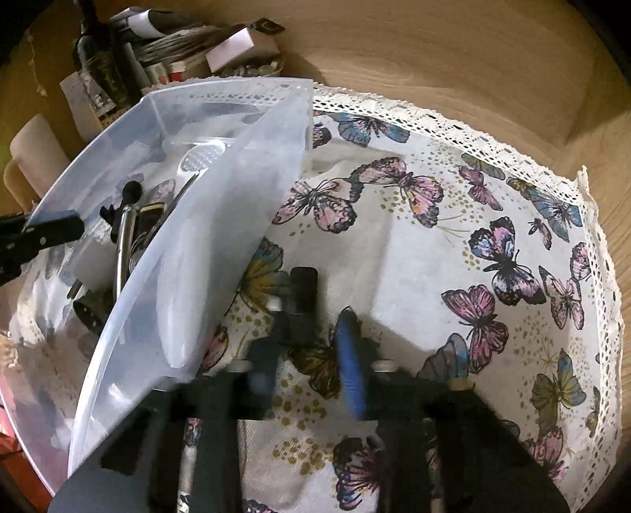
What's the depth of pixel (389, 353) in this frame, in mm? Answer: Estimated at 115 mm.
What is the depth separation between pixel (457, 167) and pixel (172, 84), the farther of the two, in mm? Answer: Around 37 mm, I think.
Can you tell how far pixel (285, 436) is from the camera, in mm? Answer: 95 mm from the camera.
